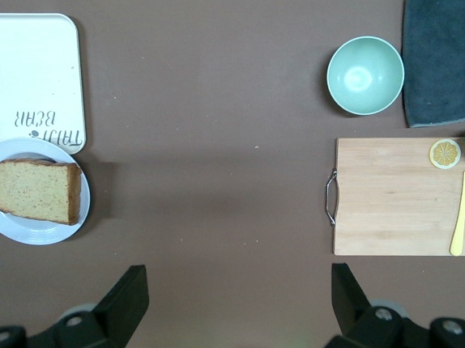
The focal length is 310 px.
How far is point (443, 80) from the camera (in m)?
0.583
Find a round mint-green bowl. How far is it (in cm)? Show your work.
Pixel: (366, 72)
Edge pixels: (365, 36), (365, 114)
Size in the image = 114 - 36 = 78 px
Physical size ≈ 13.3 cm
Depth = focal length * physical size / size in the image = 310 * 13.3 / 78 = 52.9 cm
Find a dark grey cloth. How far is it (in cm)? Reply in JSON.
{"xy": [436, 19], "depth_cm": 56.6}
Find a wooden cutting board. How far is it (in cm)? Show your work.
Pixel: (398, 201)
Edge pixels: (420, 137), (420, 255)
Size in the image = 255 - 137 = 118 px
Physical size ≈ 23.7 cm
Depth = focal length * physical size / size in the image = 310 * 23.7 / 118 = 62.3 cm
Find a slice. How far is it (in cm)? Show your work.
Pixel: (38, 190)
Edge pixels: (36, 219), (42, 161)
Size in the image = sqrt((42 - 36)^2 + (219 - 161)^2) = 58 px
Physical size ≈ 10.5 cm
Depth = focal length * physical size / size in the image = 310 * 10.5 / 58 = 56.1 cm
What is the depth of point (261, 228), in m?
0.637
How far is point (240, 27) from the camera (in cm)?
58.1
